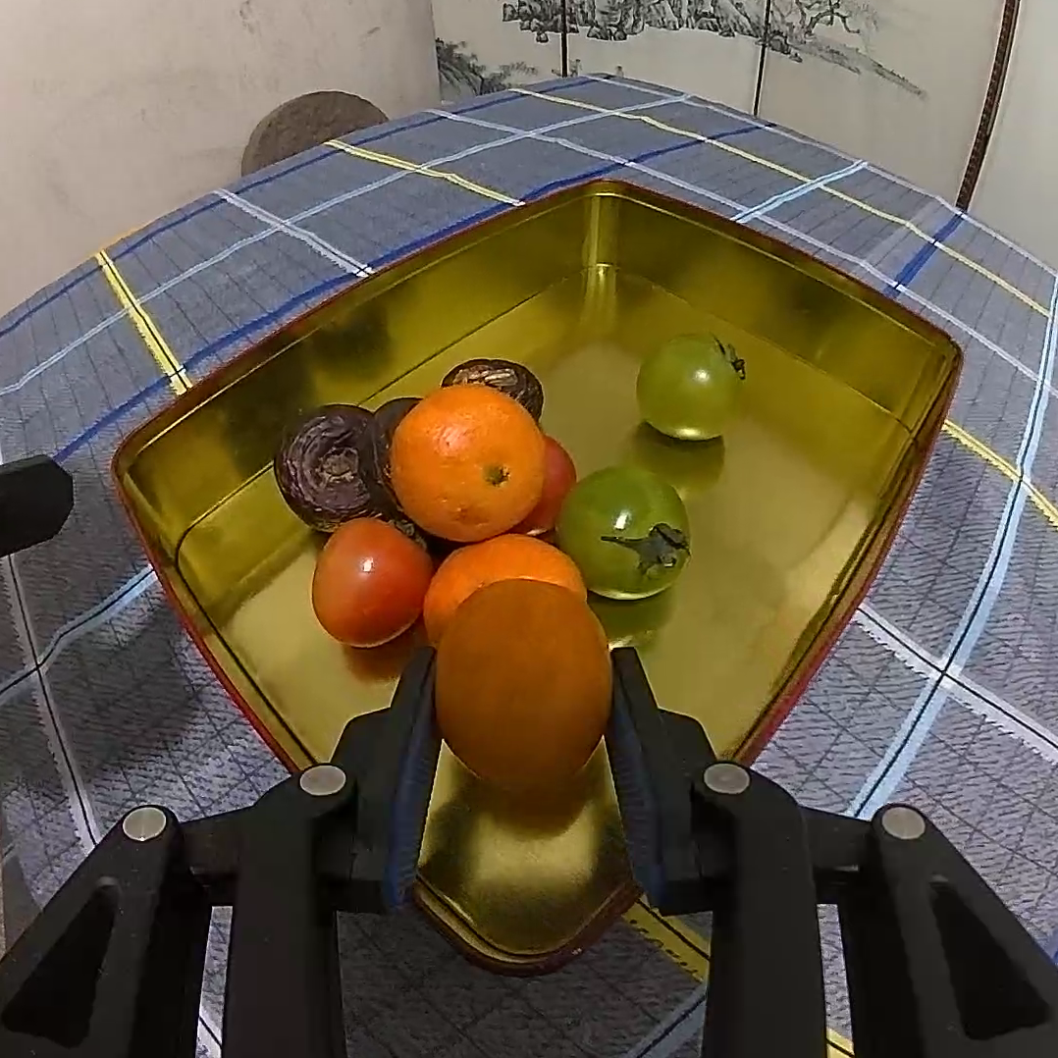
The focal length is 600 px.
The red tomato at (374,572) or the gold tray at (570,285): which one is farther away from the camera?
The gold tray

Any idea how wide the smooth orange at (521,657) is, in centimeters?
3.1 cm

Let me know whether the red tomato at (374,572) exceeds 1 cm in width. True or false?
True

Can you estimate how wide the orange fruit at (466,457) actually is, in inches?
1.4 in

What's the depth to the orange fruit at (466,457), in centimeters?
13.3 cm

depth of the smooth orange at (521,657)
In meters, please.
0.099 m

